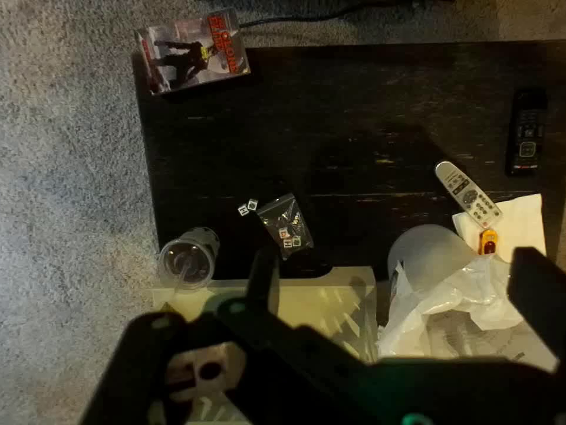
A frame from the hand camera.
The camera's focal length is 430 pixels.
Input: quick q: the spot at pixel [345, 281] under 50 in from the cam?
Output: yes
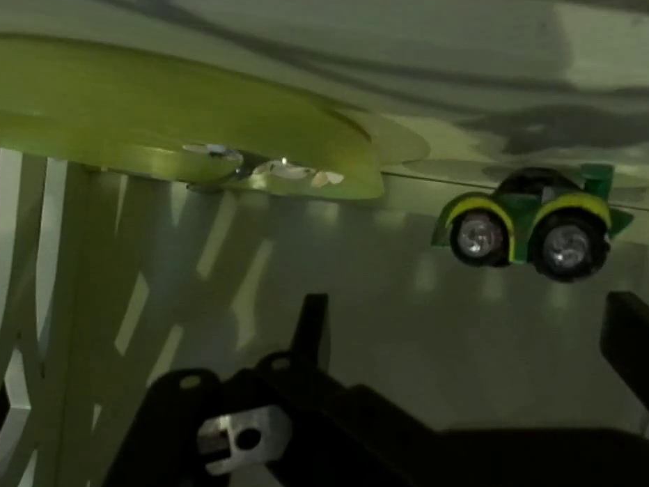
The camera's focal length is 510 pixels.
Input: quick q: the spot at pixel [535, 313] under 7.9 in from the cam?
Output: no
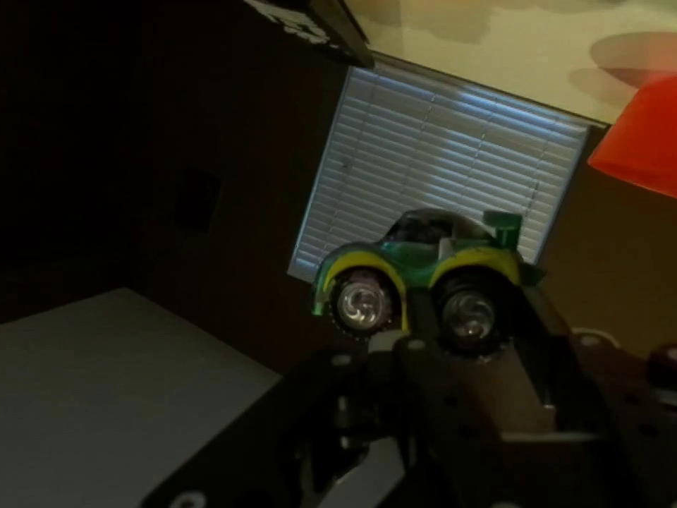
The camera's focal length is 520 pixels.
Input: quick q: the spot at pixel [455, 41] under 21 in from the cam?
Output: yes
